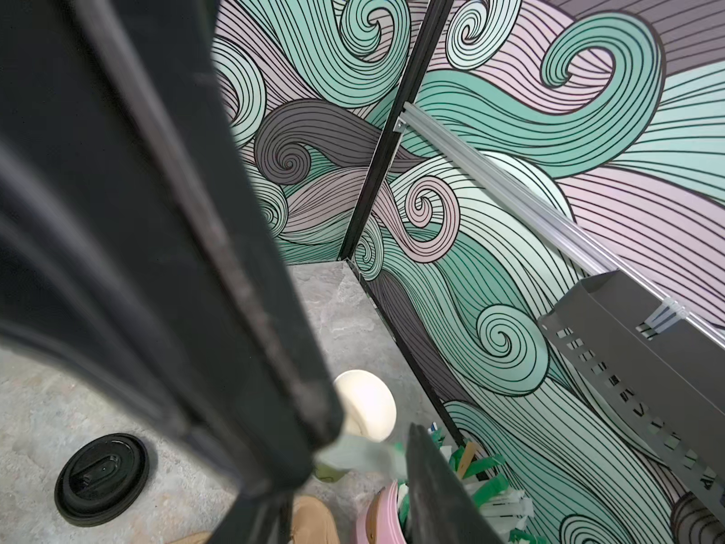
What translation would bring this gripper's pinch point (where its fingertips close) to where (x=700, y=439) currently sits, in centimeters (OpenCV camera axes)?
(26.3, 7.1, 15.3)

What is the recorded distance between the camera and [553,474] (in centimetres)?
50.1

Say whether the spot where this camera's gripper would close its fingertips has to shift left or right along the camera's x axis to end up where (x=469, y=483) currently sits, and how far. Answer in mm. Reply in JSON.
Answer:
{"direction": "right", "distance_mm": 127}

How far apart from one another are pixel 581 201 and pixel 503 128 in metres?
0.17

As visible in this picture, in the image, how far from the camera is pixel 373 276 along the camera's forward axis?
0.82 m

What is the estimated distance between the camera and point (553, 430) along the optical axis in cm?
49.5

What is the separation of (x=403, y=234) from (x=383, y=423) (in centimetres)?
42.3

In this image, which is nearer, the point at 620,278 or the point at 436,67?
the point at 620,278

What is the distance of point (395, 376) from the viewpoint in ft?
2.10

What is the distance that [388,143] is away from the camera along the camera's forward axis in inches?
27.76

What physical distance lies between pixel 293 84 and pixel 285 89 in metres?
0.02

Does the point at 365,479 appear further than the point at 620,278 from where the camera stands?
Yes

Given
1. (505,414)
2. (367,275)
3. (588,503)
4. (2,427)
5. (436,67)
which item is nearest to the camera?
(2,427)

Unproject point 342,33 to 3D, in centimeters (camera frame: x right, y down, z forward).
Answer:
(-3.6, -38.8, 52.4)

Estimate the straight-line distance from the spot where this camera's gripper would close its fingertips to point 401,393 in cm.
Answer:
55.9

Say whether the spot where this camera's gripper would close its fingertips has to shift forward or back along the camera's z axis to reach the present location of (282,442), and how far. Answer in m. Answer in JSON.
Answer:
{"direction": "back", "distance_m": 0.061}

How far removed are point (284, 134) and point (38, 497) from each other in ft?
1.97

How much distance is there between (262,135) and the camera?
576 millimetres

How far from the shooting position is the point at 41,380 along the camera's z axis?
1.354 feet

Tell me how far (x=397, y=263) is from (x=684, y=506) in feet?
1.80

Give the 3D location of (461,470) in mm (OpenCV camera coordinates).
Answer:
(107, 204, 345)

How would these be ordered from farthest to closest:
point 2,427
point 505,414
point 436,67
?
1. point 436,67
2. point 505,414
3. point 2,427

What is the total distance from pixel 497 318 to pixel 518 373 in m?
0.09

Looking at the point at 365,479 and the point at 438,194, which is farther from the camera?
the point at 438,194

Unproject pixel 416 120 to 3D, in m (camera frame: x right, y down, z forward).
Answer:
(0.108, -0.288, 0.624)

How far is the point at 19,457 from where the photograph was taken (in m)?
0.35

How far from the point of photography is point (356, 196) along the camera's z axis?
789mm
